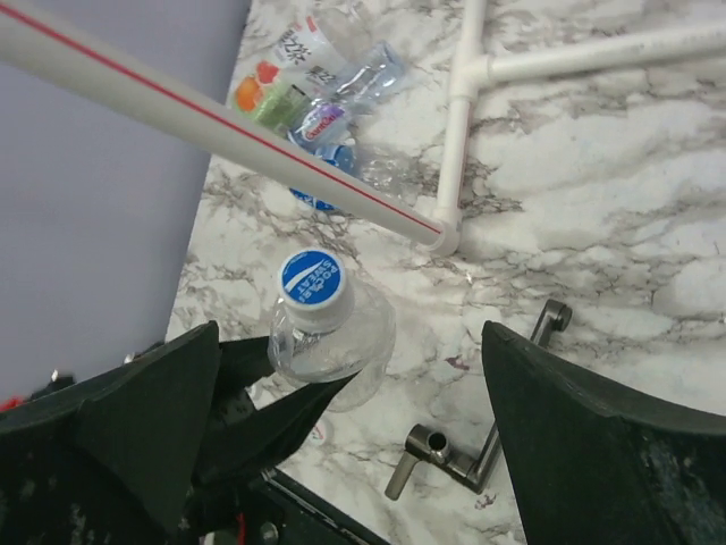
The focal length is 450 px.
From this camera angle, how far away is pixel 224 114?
0.223 metres

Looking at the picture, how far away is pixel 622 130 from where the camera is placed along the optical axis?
1.332ft

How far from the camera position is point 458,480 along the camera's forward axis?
0.422 metres

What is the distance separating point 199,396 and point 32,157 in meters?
0.650

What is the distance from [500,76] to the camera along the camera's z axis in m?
0.458

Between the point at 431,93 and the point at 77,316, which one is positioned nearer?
the point at 431,93

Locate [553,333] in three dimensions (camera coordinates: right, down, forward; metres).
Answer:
(0.175, 0.054, 0.415)

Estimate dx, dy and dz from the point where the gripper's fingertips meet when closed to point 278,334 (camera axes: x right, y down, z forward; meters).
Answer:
(-0.038, 0.009, 0.071)

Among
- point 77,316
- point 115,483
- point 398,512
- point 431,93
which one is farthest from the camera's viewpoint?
point 77,316

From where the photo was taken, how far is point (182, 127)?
0.208 metres

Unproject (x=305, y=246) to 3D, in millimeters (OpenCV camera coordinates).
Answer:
(-83, -39, 609)

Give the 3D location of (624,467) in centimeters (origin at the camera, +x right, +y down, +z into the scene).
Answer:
(3.9, 2.9, 6.6)

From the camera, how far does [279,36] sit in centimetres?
71.1

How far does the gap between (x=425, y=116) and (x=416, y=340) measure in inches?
10.41

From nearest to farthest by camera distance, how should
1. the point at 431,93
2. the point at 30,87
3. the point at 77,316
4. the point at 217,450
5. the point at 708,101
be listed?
1. the point at 217,450
2. the point at 708,101
3. the point at 431,93
4. the point at 30,87
5. the point at 77,316

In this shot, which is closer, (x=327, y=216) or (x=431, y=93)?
(x=431, y=93)

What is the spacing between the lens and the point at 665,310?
36.8 centimetres

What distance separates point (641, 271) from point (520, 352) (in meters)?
0.336

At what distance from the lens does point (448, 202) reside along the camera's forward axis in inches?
18.29

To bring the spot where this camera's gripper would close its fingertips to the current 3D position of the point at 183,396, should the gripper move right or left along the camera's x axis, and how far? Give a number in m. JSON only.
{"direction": "left", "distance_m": 0.043}

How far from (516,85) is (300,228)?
0.324 meters

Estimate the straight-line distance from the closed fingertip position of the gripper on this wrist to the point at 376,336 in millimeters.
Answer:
77

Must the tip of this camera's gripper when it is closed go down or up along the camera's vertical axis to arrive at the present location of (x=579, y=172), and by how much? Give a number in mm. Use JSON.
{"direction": "up", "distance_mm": 119}

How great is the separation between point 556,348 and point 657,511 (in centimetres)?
37.6

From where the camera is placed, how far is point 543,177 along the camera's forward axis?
0.441 m

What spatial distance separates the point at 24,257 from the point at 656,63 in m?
0.787
